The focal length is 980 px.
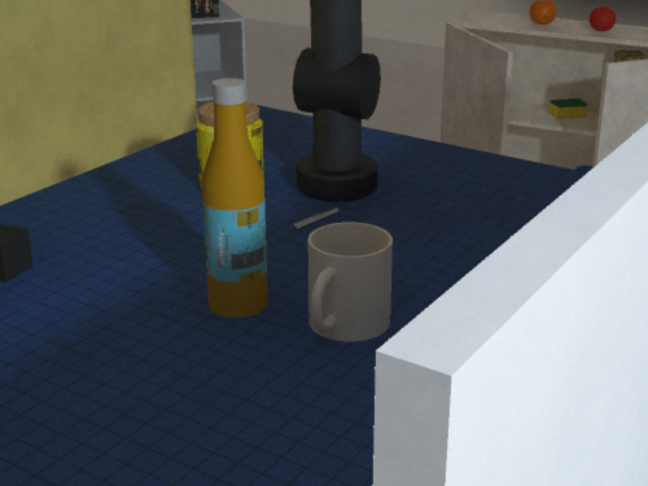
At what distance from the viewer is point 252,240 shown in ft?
3.11

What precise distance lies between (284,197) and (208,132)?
128mm

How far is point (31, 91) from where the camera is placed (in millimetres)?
1422

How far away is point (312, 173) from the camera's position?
1.25m

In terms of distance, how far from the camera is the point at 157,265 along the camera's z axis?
108.5 cm

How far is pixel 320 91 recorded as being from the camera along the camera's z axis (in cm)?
120.4

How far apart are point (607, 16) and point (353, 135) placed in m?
1.58

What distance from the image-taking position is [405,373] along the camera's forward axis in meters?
0.23

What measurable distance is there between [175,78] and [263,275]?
784 mm

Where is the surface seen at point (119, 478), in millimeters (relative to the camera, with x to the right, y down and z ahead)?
(-155, 179, 750)

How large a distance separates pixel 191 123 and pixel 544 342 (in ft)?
4.94

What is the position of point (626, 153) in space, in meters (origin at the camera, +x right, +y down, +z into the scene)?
(0.111, -0.033, 0.356)

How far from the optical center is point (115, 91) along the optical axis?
1.56 metres

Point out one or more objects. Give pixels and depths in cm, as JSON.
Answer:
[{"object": "mug", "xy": [349, 281], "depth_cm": 90.6}, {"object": "block", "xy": [0, 252], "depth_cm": 103.3}, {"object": "bottle", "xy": [233, 210], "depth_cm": 92.8}]

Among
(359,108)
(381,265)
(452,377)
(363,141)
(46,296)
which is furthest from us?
(363,141)

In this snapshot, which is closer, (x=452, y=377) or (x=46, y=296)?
(x=452, y=377)

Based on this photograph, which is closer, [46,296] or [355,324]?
[355,324]

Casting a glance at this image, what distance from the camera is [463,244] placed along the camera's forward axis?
1132mm
